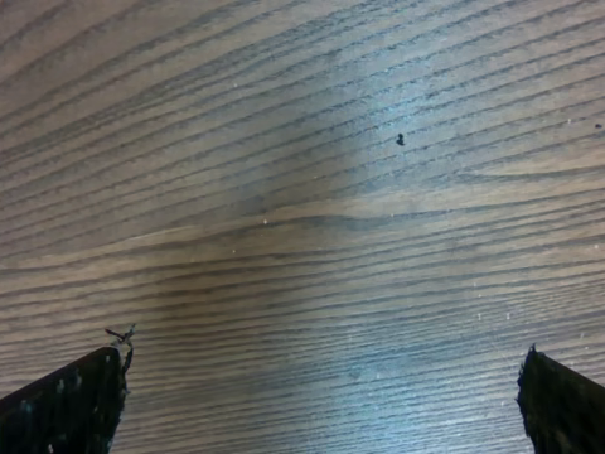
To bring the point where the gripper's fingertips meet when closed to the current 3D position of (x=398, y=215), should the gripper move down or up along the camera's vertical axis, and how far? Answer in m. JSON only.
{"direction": "up", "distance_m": 0.039}

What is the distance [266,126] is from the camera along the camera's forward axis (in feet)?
0.574

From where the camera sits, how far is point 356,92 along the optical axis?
17.0 cm

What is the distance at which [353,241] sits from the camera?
0.179 meters

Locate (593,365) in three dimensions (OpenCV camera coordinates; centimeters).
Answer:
(13.4, 6.4, 17.9)

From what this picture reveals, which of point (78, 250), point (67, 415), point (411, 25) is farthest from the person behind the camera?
point (78, 250)

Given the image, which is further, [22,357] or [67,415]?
[22,357]

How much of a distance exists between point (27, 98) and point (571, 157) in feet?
0.767

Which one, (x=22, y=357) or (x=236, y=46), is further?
(x=22, y=357)

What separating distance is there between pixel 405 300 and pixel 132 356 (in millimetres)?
128

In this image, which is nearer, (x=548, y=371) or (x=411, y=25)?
(x=548, y=371)

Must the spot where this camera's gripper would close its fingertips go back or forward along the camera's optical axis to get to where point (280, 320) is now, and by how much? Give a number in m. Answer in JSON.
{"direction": "forward", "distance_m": 0.092}

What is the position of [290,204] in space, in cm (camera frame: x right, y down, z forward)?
(-0.5, -1.0, 17.9)

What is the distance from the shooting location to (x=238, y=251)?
7.22 inches

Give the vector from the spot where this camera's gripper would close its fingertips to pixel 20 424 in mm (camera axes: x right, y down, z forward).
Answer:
(-49, -3, -28)

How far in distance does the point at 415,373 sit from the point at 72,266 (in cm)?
16.3

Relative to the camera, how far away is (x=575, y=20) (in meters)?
0.159

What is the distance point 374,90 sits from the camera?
0.555ft

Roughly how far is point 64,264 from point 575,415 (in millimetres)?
197

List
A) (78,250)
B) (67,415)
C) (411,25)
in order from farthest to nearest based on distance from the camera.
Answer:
(78,250), (411,25), (67,415)

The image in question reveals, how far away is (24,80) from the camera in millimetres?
180

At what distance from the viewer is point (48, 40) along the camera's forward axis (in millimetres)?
177

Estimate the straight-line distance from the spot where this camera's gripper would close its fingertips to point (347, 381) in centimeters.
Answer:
10.2

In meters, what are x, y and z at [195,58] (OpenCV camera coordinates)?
(-0.044, -0.070, 0.173)

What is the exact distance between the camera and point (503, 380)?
0.183m

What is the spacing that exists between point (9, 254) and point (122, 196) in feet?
0.196
